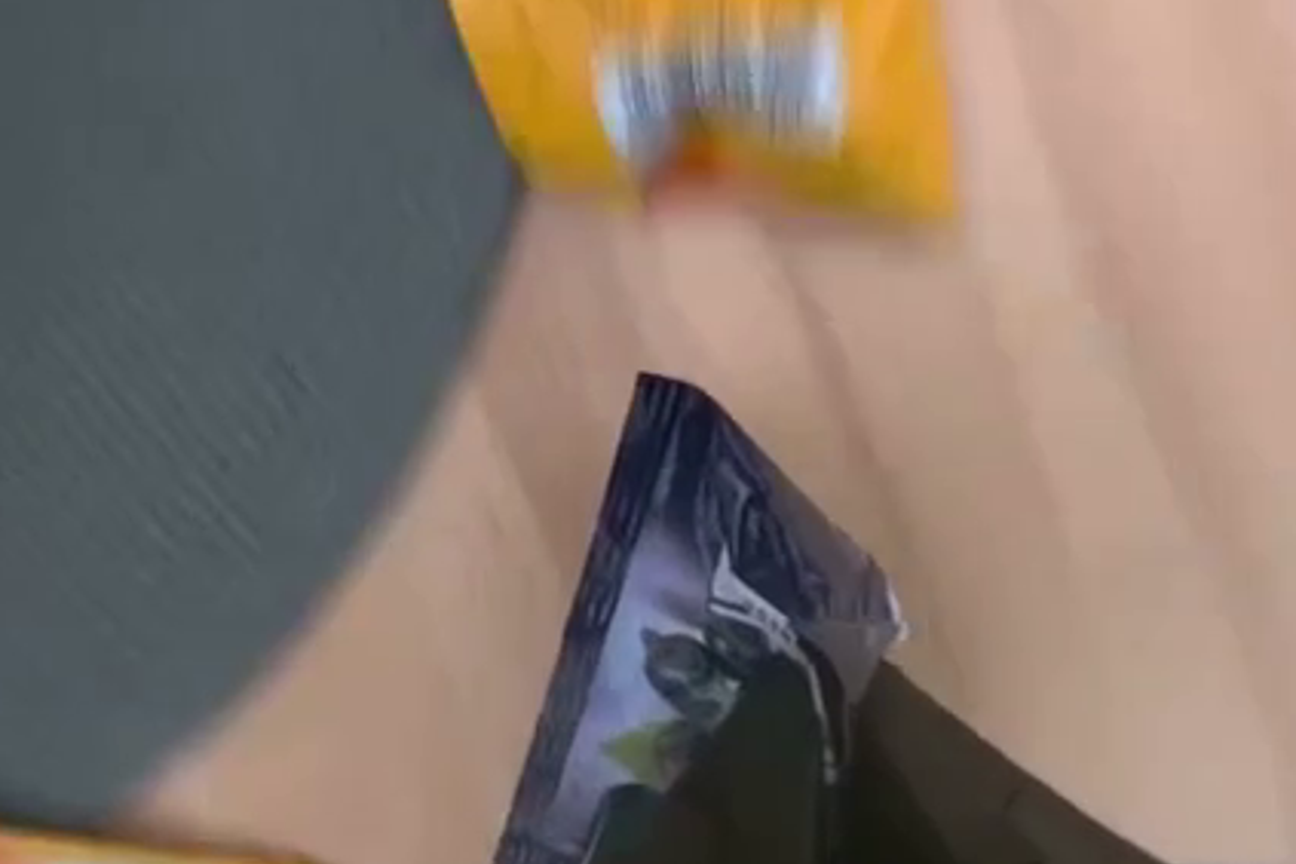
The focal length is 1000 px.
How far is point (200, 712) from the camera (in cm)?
16.1
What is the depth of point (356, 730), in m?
0.16
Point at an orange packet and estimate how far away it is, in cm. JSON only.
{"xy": [709, 90], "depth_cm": 12.3}
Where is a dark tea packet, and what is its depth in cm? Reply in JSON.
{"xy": [684, 669], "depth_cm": 10.9}
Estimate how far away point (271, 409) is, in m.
0.15
